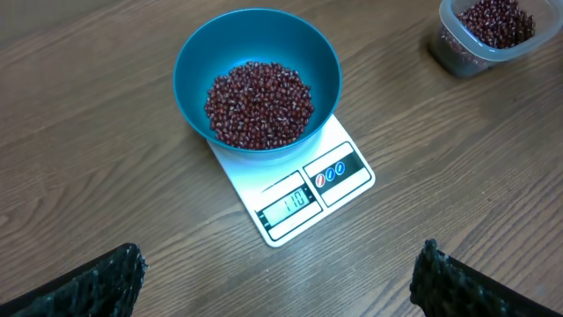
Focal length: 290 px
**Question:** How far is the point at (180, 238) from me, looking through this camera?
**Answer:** Looks like 328 mm.

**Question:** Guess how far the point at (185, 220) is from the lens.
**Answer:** It's 334 mm away.

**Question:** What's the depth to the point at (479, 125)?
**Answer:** Approximately 393 mm.

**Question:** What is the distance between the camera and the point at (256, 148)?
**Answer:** I'd say 310 mm.

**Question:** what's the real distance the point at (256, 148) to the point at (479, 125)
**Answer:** About 315 mm.

